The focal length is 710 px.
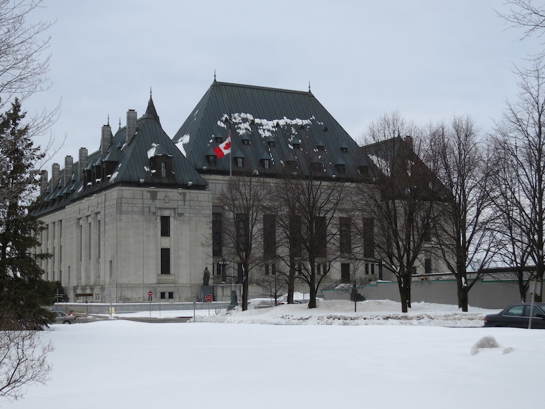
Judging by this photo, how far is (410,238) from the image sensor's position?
45270mm

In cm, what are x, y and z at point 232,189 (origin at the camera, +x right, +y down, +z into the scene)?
(-334, -123, 5903)

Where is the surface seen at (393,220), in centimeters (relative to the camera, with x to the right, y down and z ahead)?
(754, 100, 4429)

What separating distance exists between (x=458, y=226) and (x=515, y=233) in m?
3.55

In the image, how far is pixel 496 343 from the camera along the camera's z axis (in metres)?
16.8

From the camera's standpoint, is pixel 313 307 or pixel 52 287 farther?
pixel 313 307

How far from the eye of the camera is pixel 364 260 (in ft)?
147

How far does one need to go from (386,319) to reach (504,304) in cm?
1424

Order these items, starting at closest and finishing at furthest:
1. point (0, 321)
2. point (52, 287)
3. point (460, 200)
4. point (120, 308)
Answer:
point (0, 321)
point (52, 287)
point (460, 200)
point (120, 308)

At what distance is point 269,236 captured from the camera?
195 feet

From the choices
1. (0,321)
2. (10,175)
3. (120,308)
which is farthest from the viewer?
(120,308)

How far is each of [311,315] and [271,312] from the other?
5256 millimetres

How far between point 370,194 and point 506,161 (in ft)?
28.1

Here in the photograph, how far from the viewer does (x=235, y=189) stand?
58872mm

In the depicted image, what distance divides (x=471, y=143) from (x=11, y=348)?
3188 centimetres

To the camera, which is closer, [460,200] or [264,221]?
[460,200]

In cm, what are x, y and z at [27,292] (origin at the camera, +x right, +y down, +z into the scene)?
(-1106, 400, 3193)

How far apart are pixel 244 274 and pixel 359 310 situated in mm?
12271

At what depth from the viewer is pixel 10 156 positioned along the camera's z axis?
1912 cm

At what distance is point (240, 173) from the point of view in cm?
6803

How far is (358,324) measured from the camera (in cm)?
3581

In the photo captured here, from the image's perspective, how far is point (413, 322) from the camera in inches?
1372
